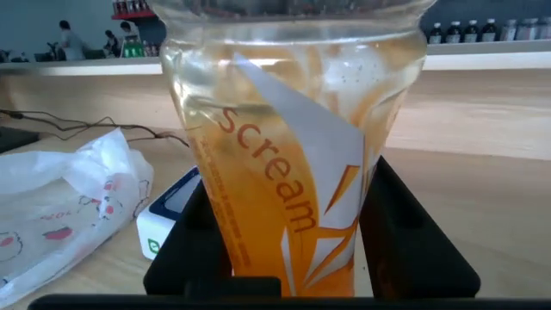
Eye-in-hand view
- what depth is pixel <443, 19> at
(a) 79cm
(b) 162cm
- b
- please estimate depth for pixel <547, 123>
(a) 40cm
(b) 68cm
(c) 24cm
(d) 14cm
- a
- Work out how far pixel <547, 151> is from pixel <52, 168>.
(a) 385cm
(b) 175cm
(c) 80cm
(d) 845cm
- c
- Estimate the camera's range to pixel <200, 254>.
(a) 13cm
(b) 7cm
(c) 22cm
- b
- What's the distance to pixel <531, 121> from the camera position?
(a) 28cm
(b) 41cm
- b
- does pixel <547, 151> exceed 21cm in distance from the camera
(a) No
(b) Yes
- b
- distance from camera to pixel <487, 214>?
(a) 34cm
(b) 4cm
(c) 8cm
(d) 17cm
- a
- how far is it pixel <200, 254> to pixel <443, 19>
(a) 204cm
(b) 418cm
(c) 858cm
- a
